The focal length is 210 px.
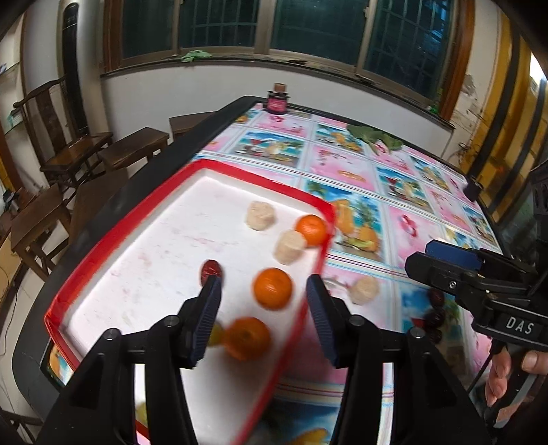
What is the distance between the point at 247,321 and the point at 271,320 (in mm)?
38

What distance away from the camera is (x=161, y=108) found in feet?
4.258

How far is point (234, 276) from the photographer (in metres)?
0.202

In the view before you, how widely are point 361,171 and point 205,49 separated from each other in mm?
1456

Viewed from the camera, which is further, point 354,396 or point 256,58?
point 256,58

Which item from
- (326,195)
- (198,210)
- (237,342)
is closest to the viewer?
(237,342)

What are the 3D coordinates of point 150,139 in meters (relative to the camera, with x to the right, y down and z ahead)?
(-0.647, -0.446, 0.936)

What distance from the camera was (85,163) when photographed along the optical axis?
2.889 ft

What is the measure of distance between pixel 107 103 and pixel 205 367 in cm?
213.8

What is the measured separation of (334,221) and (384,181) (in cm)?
22.2

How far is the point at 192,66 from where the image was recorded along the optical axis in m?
1.069

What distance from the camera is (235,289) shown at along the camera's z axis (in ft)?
0.632

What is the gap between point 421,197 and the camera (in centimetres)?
37.8

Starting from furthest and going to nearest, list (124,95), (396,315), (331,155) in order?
(124,95) > (331,155) > (396,315)

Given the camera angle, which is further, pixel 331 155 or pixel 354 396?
pixel 331 155

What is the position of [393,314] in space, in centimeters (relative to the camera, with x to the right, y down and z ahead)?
(13.4, 10.2, 19.7)

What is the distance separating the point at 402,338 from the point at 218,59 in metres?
1.500

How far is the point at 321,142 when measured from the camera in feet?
1.498

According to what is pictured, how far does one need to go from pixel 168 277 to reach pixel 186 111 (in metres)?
1.506

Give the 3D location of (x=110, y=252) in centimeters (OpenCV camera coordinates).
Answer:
(-17.5, 3.2, 17.9)

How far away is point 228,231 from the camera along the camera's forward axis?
0.240 meters

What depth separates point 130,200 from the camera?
0.825ft

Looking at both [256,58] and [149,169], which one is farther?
[256,58]
